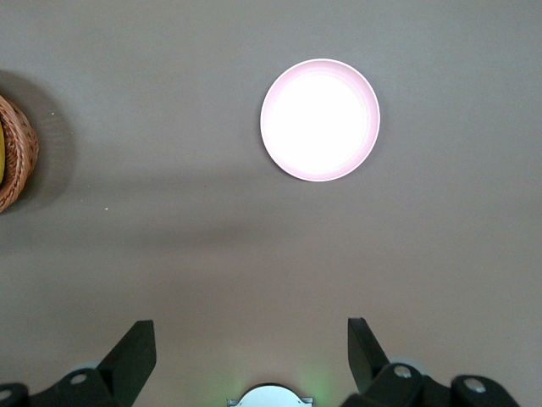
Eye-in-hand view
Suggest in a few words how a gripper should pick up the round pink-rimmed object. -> Grip it gently by the rim.
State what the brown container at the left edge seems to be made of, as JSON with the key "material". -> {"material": "woven wicker"}
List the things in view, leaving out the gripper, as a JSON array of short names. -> ["pink-rimmed plate", "brown woven basket", "yellow item in the basket", "grey surface"]
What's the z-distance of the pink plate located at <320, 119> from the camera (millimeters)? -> 549
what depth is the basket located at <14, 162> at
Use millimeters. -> 559
